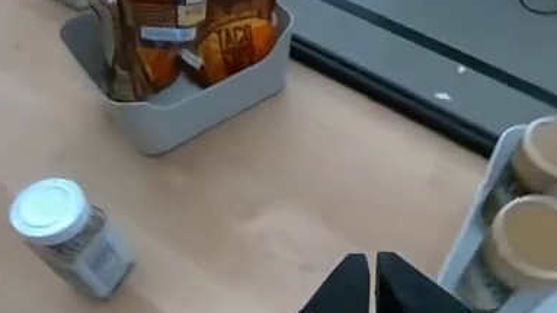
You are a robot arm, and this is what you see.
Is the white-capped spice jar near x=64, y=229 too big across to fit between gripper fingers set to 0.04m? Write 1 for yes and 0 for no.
1
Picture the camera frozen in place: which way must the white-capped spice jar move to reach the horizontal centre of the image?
Right.
